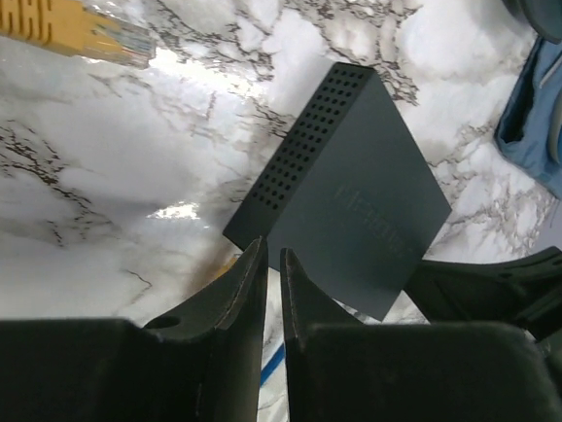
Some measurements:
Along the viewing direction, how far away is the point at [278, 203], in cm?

16.9 cm

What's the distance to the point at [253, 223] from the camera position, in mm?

173 mm

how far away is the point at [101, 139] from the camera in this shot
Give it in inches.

5.0 in

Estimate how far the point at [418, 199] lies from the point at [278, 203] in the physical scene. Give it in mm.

110 mm

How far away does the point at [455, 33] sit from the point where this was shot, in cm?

24.0 cm

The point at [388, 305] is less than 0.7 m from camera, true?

yes

